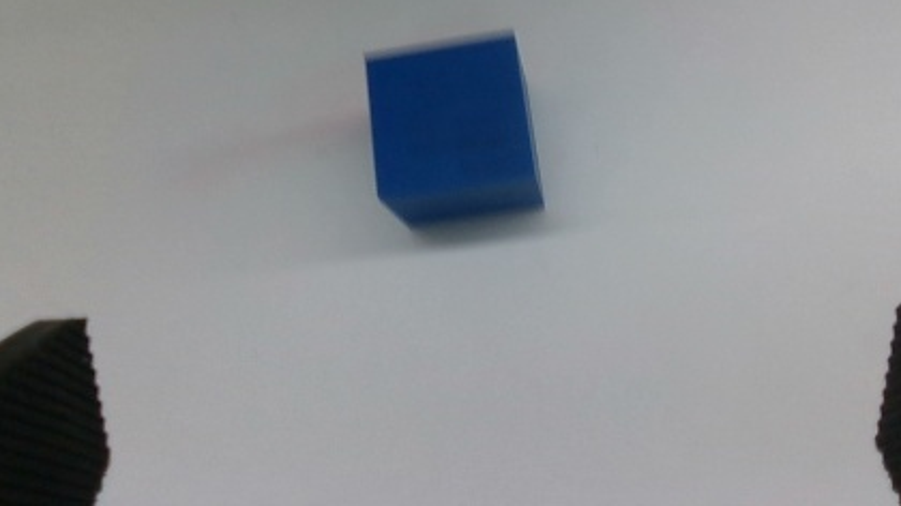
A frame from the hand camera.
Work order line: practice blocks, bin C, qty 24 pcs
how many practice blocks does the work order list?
The work order lists 24 pcs.
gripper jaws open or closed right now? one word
Open
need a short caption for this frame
A blue cube sits on a plain white surface between two dark ridged gripper fingers.
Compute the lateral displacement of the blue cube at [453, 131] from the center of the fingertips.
9mm left
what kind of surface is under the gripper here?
It's a plain, smooth white or light grey surface.
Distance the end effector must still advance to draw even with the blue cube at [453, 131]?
approx. 187mm
